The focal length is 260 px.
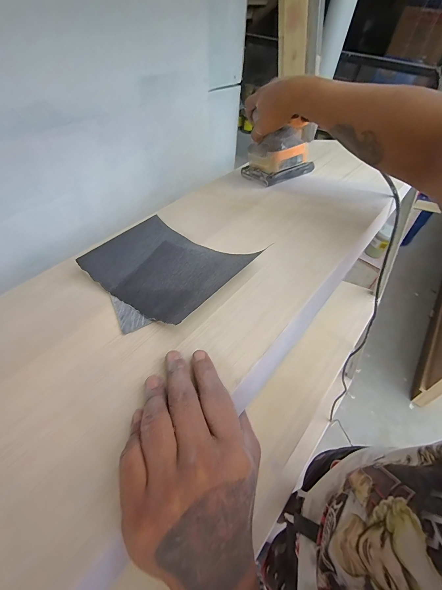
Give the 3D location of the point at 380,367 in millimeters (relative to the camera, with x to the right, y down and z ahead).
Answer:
(909, 416, 1502)

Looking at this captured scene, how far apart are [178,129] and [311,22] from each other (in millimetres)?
356

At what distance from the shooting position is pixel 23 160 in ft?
1.344

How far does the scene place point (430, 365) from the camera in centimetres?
143.7

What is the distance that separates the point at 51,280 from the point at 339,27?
8.324 feet

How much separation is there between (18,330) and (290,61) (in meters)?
0.770

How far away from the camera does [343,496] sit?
0.365 meters

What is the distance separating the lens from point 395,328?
5.235 ft

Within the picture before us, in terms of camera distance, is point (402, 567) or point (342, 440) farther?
point (342, 440)

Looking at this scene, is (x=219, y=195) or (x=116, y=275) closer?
(x=116, y=275)

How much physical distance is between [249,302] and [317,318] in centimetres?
53.8

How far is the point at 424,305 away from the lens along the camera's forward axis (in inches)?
70.91

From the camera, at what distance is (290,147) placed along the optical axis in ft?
1.632

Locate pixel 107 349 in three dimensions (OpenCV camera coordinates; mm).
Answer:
(-114, 55, 266)

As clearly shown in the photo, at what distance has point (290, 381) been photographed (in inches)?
26.10

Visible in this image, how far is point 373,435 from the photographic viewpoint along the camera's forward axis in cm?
127.8

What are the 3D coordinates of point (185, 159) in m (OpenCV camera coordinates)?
(-0.087, -0.335, 0.650)

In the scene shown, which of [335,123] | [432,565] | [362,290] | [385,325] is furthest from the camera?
[385,325]

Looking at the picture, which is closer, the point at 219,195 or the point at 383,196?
the point at 383,196

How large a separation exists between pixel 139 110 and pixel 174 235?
1.032 feet

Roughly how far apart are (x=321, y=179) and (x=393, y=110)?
0.749ft

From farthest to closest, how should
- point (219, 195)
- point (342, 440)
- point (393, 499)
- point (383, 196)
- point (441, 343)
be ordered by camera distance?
point (441, 343), point (342, 440), point (219, 195), point (383, 196), point (393, 499)

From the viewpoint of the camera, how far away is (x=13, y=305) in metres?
0.333
